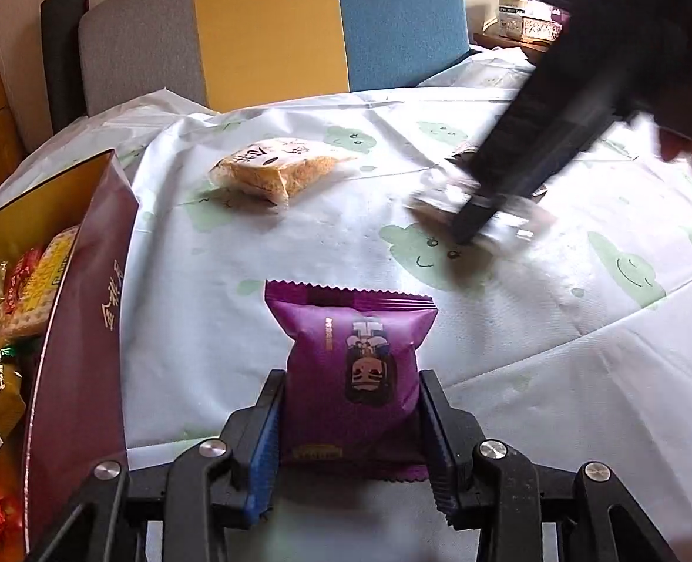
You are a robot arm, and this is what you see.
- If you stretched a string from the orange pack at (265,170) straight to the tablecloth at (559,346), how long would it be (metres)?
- 0.189 meters.
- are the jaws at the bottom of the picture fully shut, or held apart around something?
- held apart around a packet
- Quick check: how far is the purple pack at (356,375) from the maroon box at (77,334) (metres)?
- 0.099 meters.
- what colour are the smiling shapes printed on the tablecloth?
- light green
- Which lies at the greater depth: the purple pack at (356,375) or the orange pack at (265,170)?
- The orange pack.
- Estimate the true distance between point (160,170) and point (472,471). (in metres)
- 0.333 meters.
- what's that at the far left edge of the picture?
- it's an open box with wrapped snacks inside.
